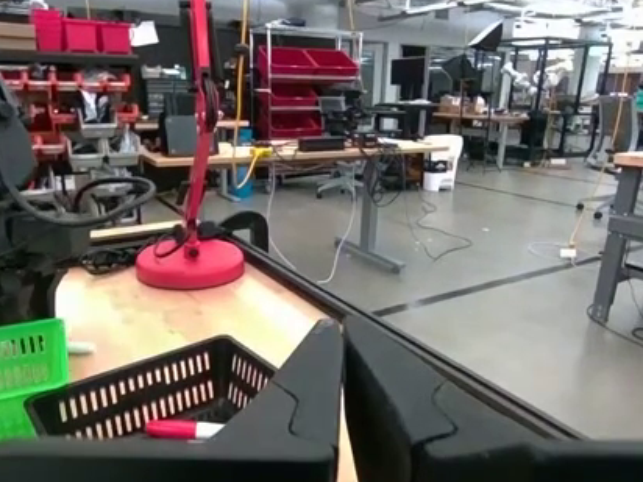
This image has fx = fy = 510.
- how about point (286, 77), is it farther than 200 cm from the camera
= Yes
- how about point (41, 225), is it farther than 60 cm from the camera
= No
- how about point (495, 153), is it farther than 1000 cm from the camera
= No
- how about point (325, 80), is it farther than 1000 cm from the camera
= No
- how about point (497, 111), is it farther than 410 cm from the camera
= Yes
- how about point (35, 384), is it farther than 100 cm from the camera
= No
